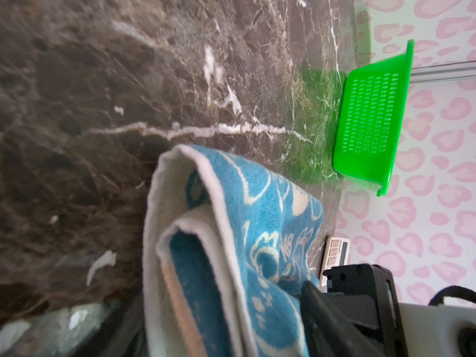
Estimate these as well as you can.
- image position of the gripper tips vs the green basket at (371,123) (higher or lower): lower
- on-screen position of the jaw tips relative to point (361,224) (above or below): below
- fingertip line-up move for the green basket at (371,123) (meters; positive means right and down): [0.271, -0.006]
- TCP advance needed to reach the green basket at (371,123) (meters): 0.303
